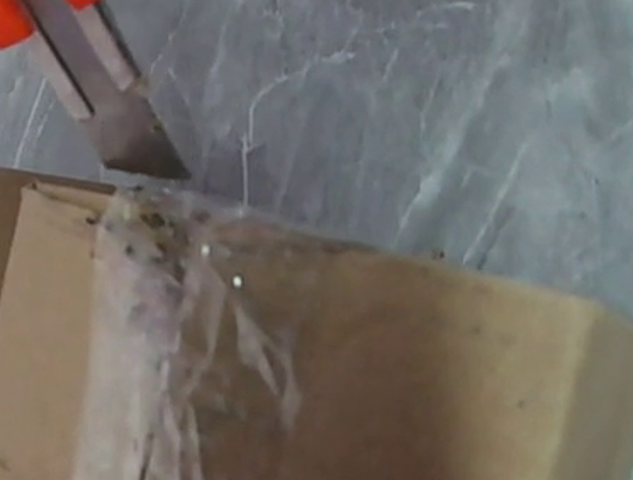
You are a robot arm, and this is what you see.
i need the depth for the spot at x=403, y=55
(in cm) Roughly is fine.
30 centimetres

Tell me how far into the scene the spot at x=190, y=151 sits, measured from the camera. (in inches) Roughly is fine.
14 inches

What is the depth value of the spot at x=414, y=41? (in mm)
294 millimetres

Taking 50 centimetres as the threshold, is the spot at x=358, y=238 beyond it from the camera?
nope

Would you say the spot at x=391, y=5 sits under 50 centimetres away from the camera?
yep

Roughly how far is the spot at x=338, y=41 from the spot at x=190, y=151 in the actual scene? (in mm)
96 millimetres

